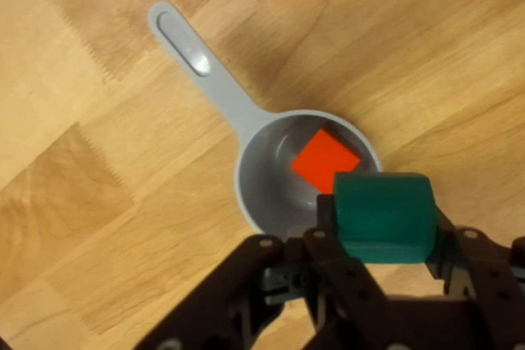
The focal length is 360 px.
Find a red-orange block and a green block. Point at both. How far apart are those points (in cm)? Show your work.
Red-orange block: at (324, 158), depth ≈ 22.4 cm
Green block: at (385, 203), depth ≈ 14.0 cm
Difference across the image ≈ 3.0 cm
Depth difference = 22.4 - 14.0 = 8.4 cm
Total distance = √(difference across the image² + depth difference²) = √(3.0² + 8.4²) = 8.9 cm
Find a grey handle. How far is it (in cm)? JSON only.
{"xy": [180, 39], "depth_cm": 19.3}
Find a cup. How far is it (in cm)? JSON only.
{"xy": [277, 196], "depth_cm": 25.5}
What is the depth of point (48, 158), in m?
0.29
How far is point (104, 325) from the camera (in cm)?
33.0
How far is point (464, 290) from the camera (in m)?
0.10
